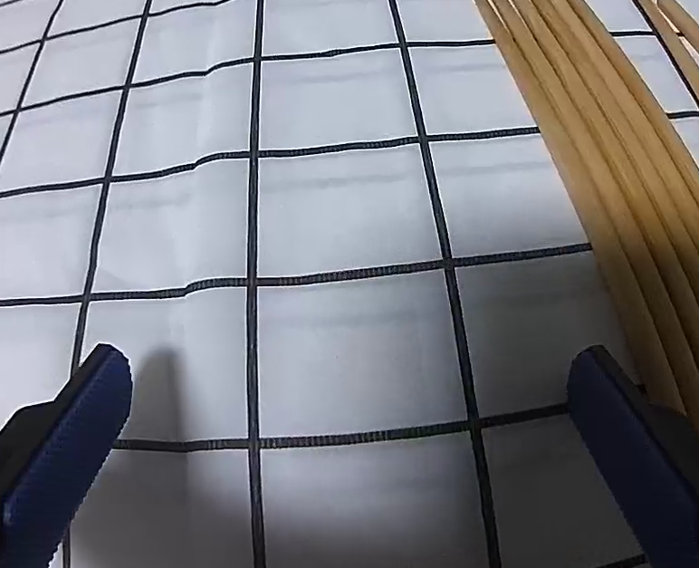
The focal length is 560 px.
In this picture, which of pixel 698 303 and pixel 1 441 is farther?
pixel 698 303

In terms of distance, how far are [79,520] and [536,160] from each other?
0.483 feet

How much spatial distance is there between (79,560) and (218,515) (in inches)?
1.45

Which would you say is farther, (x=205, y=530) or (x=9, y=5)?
(x=9, y=5)

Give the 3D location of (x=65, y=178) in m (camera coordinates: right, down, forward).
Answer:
(-0.088, -0.030, 0.153)

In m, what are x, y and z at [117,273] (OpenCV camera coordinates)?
(-0.061, -0.001, 0.138)

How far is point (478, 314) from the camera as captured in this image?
126 millimetres

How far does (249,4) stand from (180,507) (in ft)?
0.539

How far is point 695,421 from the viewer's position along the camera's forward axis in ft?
0.352

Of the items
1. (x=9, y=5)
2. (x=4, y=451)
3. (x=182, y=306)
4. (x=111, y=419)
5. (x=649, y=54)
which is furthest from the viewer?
(x=9, y=5)

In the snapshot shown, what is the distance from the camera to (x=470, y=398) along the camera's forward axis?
118 millimetres

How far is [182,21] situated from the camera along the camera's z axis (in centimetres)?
18.0

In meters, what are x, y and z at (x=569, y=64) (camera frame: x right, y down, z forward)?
(0.069, -0.066, 0.153)

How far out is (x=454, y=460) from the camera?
0.113 m

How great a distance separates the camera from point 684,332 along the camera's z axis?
0.384 ft

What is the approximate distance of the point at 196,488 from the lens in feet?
0.370

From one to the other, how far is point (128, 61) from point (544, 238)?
14.9 cm

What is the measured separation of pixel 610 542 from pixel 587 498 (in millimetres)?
12

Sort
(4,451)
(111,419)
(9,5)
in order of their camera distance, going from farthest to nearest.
(9,5)
(111,419)
(4,451)

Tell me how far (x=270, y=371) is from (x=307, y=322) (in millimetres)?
14

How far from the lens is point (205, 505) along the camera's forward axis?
11.1cm

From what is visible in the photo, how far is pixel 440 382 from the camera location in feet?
0.394

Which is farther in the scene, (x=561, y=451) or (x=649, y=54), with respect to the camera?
(x=649, y=54)
